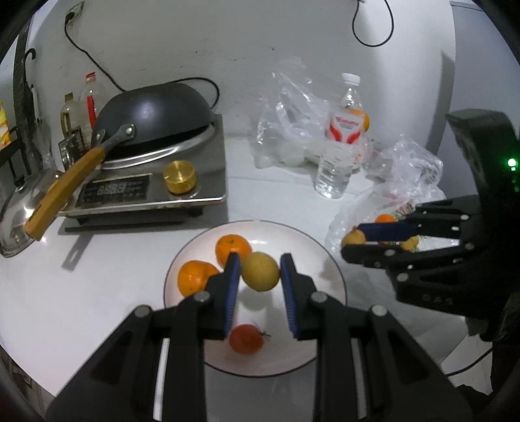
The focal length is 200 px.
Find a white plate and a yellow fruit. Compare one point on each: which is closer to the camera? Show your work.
White plate: at (328, 276), depth ≈ 19.5 cm
Yellow fruit: at (261, 271), depth ≈ 11.4 cm
Compare the depths: 11.4 < 19.5
Closer to the camera: yellow fruit
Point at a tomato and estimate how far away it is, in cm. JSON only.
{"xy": [246, 338], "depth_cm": 13.6}
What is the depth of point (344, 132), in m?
0.281
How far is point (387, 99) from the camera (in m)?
0.573
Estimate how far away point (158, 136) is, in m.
0.297
